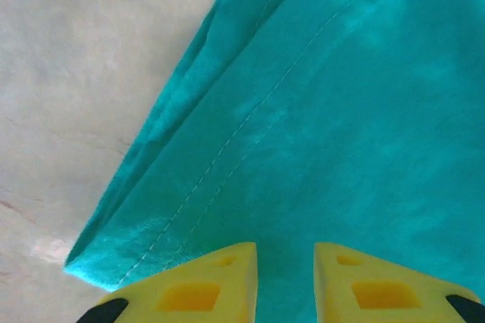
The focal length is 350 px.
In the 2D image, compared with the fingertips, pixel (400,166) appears higher.
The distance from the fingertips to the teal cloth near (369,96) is 52 millimetres.
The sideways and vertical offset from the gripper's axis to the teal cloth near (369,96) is 25 millimetres right and 34 millimetres up.
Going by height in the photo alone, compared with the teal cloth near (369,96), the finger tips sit lower.
